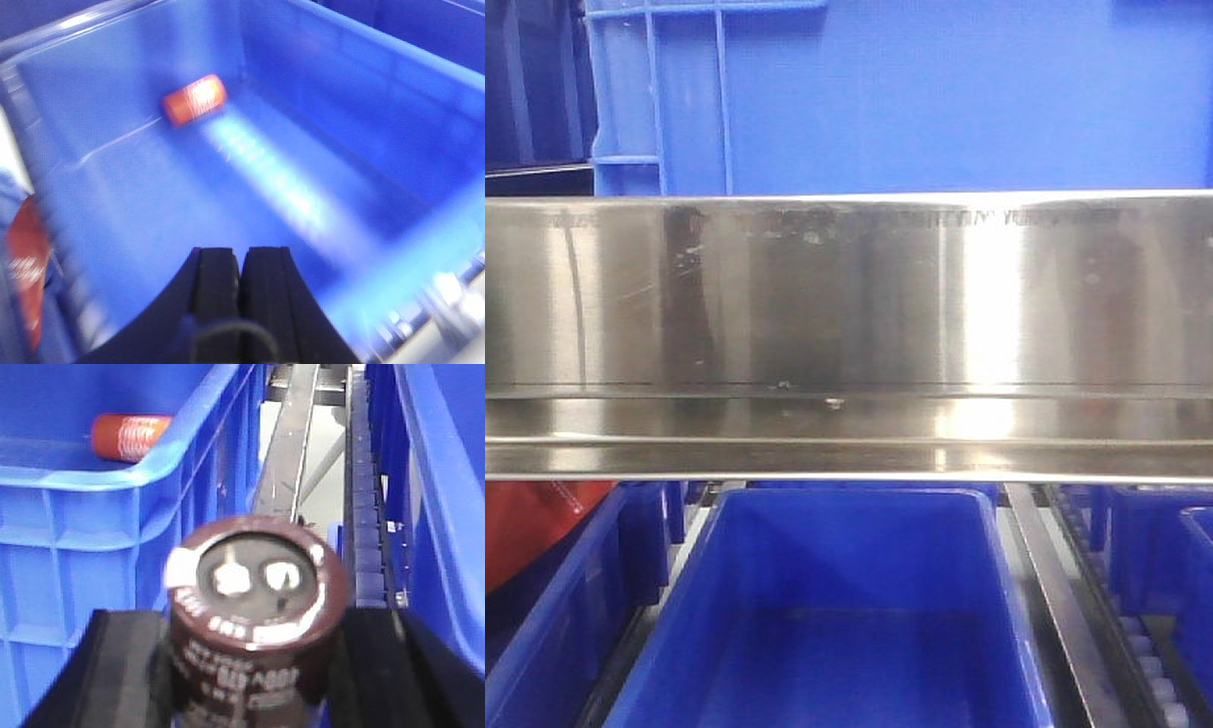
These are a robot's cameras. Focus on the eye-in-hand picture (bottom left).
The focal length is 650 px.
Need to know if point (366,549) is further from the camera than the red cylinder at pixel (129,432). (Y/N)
N
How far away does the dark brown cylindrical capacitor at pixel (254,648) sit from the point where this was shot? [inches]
3.6 inches
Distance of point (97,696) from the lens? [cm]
9.0 centimetres
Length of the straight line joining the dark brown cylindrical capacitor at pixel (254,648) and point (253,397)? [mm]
451 millimetres
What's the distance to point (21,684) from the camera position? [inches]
11.9 inches
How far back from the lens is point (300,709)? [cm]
10.4 centimetres
